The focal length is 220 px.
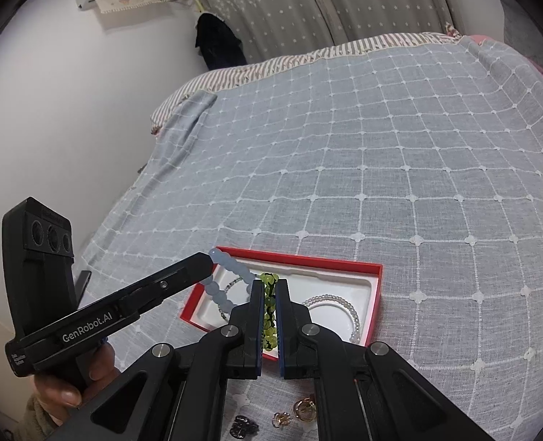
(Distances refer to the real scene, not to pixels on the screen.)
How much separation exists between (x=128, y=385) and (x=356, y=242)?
25.4 centimetres

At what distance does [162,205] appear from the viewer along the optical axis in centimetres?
54.2

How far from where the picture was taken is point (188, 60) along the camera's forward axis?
6.133 feet

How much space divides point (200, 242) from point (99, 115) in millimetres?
1759

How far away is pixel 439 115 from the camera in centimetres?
35.3

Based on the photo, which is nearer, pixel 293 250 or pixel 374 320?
pixel 374 320

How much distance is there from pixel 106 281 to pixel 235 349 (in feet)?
1.76

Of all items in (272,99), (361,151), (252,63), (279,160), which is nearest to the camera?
(361,151)

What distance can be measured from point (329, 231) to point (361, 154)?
18.4cm

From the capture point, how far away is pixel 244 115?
734mm

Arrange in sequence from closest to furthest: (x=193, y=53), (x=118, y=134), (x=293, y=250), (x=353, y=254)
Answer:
(x=353, y=254), (x=293, y=250), (x=118, y=134), (x=193, y=53)

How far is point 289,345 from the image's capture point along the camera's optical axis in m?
0.07

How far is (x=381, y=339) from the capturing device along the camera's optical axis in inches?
6.53

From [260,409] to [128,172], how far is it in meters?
1.89

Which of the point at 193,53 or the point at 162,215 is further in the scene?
the point at 193,53

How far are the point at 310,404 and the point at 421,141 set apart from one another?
445 millimetres

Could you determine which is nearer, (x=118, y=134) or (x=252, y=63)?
(x=118, y=134)

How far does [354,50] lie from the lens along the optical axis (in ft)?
1.87

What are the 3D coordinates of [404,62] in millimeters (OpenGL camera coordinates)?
(387, 468, -442)

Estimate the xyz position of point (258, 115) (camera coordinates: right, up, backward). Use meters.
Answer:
(-0.042, 0.355, -0.694)

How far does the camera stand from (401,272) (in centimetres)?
20.3

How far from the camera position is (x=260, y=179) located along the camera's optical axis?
0.42 metres

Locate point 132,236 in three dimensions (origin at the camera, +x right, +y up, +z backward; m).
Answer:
(-0.370, -0.039, -0.508)
